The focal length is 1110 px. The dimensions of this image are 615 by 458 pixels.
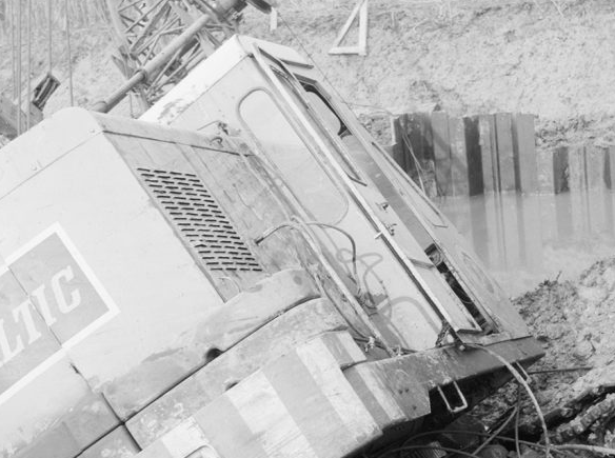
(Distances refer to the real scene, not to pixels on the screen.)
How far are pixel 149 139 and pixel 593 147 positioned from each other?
982 centimetres

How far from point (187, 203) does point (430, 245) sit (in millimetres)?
2046

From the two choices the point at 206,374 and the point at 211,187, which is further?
the point at 211,187

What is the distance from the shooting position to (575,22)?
18.2 meters

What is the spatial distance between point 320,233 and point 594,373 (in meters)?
2.28

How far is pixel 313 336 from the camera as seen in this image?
14.7 feet

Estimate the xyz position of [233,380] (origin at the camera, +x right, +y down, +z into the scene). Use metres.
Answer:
(-0.30, 0.61, 4.43)

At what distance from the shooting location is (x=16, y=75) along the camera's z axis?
11428mm

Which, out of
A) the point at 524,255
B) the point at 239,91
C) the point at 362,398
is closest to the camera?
the point at 362,398

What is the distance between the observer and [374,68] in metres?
18.9

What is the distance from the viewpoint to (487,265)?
1315 cm

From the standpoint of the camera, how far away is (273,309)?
15.1 ft

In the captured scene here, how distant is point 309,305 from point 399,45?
1497 centimetres

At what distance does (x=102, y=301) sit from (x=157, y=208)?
497 mm

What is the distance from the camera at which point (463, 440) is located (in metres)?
6.45

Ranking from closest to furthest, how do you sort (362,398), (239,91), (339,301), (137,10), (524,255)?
1. (362,398)
2. (339,301)
3. (239,91)
4. (524,255)
5. (137,10)

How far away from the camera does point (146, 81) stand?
11.1 meters

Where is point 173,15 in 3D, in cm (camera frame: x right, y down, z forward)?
(-186, -295, 1544)

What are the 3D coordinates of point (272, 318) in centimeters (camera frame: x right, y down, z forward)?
(-15, 37, 459)

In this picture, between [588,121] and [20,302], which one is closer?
[20,302]

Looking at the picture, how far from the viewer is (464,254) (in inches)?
294

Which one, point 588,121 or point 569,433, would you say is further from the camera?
point 588,121

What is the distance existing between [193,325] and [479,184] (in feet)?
34.2
